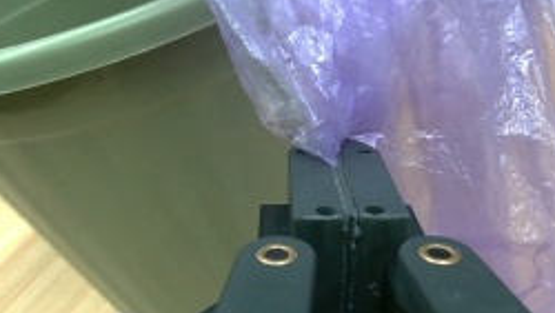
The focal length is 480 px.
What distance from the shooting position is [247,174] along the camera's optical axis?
18.9cm

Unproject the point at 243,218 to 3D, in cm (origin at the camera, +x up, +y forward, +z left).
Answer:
(-2.6, 19.9, 1.4)

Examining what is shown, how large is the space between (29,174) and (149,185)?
1.56 inches

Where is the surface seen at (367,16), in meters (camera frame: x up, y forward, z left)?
(0.037, 0.129, -0.024)

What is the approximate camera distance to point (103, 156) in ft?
0.530

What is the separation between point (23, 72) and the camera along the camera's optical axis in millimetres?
129

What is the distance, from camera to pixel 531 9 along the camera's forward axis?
139mm

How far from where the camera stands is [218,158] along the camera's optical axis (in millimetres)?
178

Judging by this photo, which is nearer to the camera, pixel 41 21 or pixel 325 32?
pixel 325 32

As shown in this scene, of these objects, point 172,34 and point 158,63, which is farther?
point 158,63

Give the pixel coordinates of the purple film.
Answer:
(489, 74)

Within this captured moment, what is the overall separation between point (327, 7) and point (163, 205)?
0.096 meters

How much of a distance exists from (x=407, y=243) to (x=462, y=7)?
0.295ft

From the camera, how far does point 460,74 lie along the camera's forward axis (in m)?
0.137

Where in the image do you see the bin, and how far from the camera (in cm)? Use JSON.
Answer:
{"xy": [45, 107], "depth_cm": 14.5}

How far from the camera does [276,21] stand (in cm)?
12.4

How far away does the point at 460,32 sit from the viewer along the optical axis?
13.8 centimetres

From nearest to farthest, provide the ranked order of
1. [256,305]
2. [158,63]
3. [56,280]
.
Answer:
[256,305]
[158,63]
[56,280]
